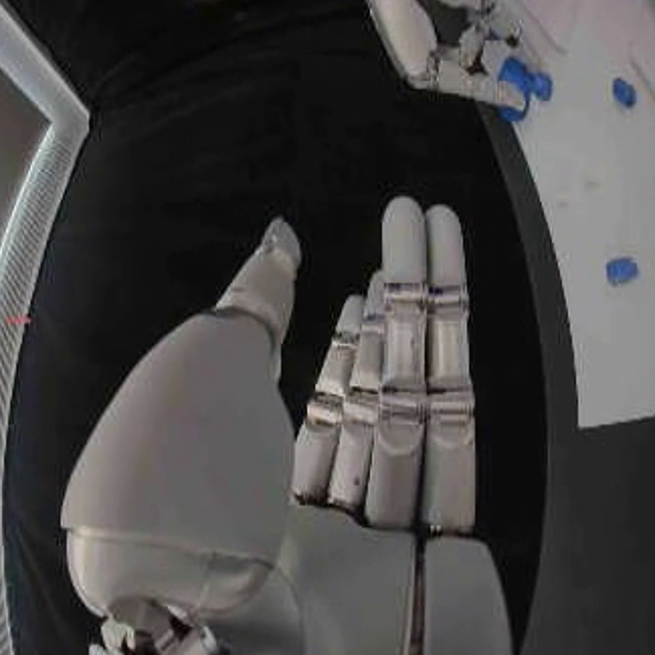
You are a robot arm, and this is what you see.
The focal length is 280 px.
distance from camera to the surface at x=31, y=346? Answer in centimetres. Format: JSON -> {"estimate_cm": 60.4}
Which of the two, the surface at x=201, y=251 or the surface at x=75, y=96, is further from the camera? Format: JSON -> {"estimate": "surface at x=75, y=96"}
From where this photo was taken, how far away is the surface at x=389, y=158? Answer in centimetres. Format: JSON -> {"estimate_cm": 73.0}
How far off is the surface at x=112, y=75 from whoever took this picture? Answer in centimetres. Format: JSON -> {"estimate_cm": 90.7}
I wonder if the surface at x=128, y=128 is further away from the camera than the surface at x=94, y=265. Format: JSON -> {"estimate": true}
